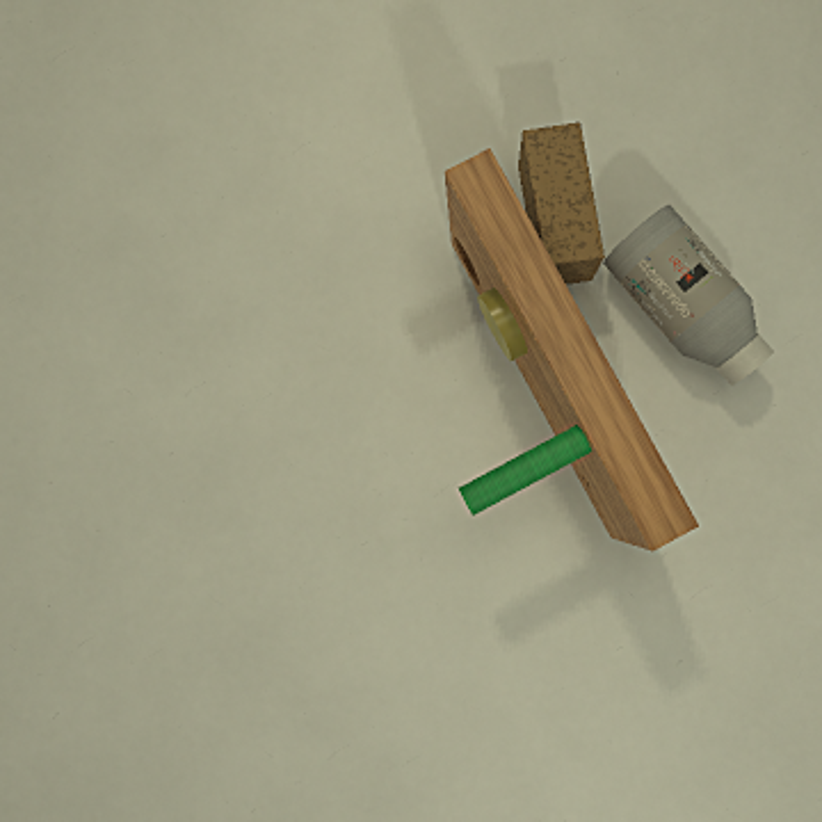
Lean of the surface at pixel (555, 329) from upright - 90°
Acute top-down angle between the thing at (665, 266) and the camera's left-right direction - 51°
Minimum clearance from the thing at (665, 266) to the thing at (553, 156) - 4 millimetres
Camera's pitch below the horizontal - 83°
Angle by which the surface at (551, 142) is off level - 0°
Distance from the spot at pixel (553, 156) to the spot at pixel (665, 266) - 85 millimetres
